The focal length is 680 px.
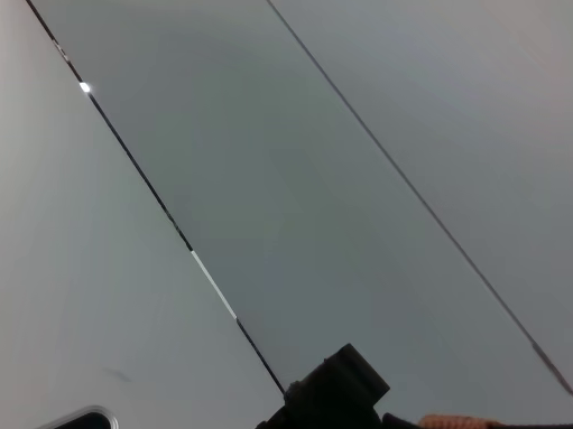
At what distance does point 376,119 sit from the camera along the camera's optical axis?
0.602 m

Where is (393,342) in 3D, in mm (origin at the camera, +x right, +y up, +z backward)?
(110, -132, -707)

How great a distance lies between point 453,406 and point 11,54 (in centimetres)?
77.2

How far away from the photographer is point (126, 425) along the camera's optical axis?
2.667ft

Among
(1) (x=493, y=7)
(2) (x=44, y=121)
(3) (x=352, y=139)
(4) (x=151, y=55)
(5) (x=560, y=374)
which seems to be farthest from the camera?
(2) (x=44, y=121)

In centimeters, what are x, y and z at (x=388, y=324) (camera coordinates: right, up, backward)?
(10.5, -11.3, -70.2)

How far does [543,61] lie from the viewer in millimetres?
467

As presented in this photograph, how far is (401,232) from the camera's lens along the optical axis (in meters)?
0.634

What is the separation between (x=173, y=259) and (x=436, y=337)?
1.356 ft

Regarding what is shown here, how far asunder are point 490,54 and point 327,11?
16.2 cm

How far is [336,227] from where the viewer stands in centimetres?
70.2

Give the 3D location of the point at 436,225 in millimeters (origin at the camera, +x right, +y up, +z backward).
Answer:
(132, -10, -599)

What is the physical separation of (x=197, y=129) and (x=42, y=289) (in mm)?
280

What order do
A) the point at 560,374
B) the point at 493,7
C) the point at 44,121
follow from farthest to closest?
the point at 44,121
the point at 560,374
the point at 493,7

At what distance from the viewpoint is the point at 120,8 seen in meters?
0.853

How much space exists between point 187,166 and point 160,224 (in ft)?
0.380

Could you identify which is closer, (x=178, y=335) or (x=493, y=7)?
(x=493, y=7)

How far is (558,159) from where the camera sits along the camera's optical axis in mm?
488

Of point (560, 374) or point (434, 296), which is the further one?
point (434, 296)

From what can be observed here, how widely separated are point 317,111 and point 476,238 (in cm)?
19.3

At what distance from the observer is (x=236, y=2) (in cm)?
68.2

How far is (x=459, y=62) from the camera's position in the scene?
0.517 m
